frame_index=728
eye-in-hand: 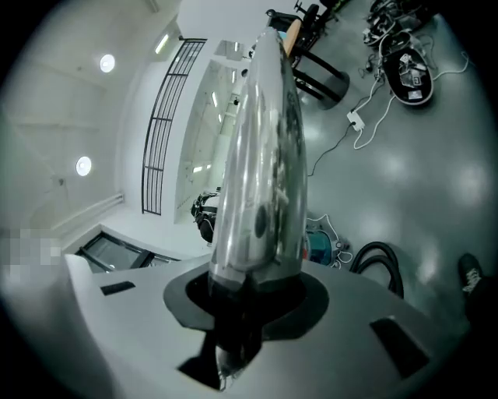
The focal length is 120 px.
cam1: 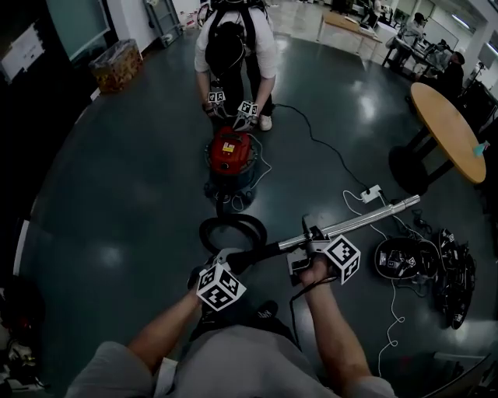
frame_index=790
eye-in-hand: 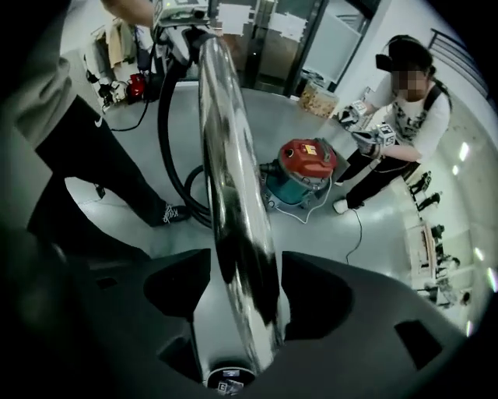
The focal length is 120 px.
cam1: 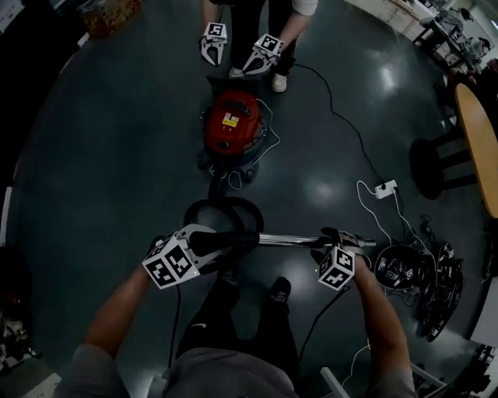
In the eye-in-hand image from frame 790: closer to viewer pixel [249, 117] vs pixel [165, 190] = pixel [165, 190]
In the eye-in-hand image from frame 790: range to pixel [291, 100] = 2.0m
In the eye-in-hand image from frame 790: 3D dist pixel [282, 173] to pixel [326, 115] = 2.5m
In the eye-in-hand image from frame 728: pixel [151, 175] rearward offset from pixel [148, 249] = 0.7m
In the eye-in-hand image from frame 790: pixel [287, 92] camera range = 1.9m
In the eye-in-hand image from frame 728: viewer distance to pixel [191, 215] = 4.5m
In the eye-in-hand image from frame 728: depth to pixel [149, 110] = 2.6m
